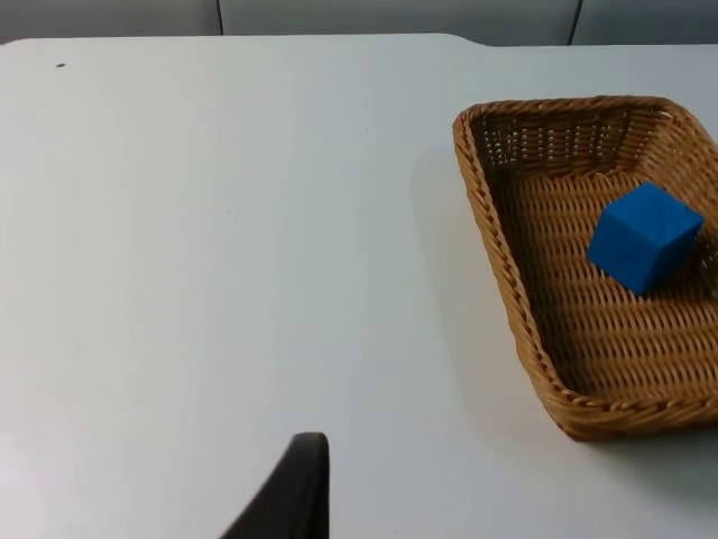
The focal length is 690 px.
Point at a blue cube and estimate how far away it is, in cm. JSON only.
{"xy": [644, 237], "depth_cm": 46.7}
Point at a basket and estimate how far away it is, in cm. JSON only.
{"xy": [503, 261], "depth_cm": 45.1}
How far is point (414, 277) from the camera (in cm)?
52.3
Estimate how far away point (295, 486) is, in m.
0.093
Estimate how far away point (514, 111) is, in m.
0.559
